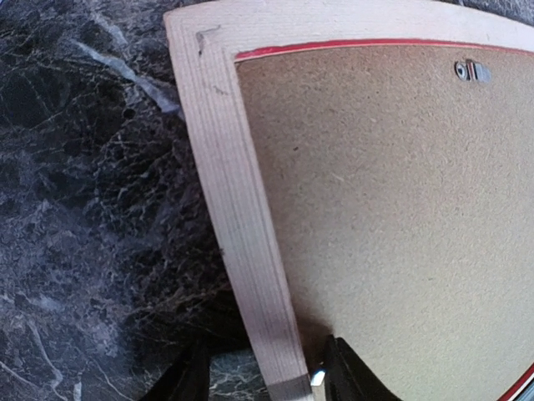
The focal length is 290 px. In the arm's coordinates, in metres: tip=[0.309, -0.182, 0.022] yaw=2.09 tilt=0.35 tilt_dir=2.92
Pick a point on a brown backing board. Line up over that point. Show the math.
Brown backing board: pixel (397, 163)
Spot straight below the gripper: (266, 353)
Error right in the picture ≈ 0.047 m
Error up in the picture ≈ 0.065 m
Picture right, in the arm's axes = (cos(yaw), sin(yaw)) = (cos(2.09), sin(2.09)) = (-0.496, 0.868)
Picture up, in the arm's axes = (-sin(yaw), cos(yaw)) = (-0.868, -0.496)
Move = error right * picture right + error up * picture up = 0.047 * (-0.496, 0.868) + 0.065 * (-0.868, -0.496) = (-0.080, 0.009) m
Goal = tip + move = (0.309, -0.182) + (-0.080, 0.009) = (0.229, -0.173) m
Length of the move = sqrt((-0.080)^2 + 0.009^2) = 0.081 m
Lined up to begin with (within 0.02 m)? 0.081 >= 0.02, so no
